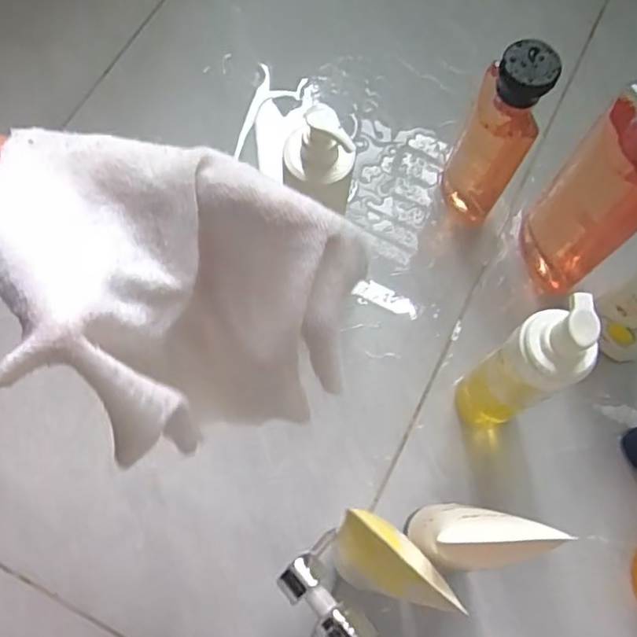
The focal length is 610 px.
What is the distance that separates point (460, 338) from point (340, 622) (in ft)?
0.831

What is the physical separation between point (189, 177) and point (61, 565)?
0.352m

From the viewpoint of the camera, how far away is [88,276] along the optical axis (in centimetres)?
19.5

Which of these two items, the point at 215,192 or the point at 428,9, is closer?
the point at 215,192

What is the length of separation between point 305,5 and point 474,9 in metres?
0.171

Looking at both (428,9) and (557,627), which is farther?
(428,9)

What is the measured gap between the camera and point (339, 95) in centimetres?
59.9

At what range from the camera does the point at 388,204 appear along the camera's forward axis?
0.555 metres

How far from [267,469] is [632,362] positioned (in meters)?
0.312

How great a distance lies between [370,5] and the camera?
0.620 m

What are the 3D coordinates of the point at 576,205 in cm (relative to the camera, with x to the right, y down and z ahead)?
(20.5, -9.0, 48.5)

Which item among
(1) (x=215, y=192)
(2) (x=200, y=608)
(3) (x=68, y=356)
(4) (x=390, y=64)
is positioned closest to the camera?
(3) (x=68, y=356)

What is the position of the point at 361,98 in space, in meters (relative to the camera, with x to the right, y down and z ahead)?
(0.042, -0.214, 0.594)

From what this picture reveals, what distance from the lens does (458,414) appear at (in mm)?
491

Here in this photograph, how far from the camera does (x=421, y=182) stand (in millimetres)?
561

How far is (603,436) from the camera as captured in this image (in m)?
0.490

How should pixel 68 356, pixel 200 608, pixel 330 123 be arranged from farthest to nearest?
pixel 200 608
pixel 330 123
pixel 68 356

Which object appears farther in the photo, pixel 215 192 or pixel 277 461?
pixel 277 461

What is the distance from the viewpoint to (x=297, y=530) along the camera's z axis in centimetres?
45.6

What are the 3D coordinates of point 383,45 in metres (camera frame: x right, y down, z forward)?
(0.065, -0.273, 0.608)

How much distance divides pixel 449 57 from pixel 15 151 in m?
0.504

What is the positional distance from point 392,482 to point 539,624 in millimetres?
143

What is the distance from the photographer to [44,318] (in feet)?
0.585
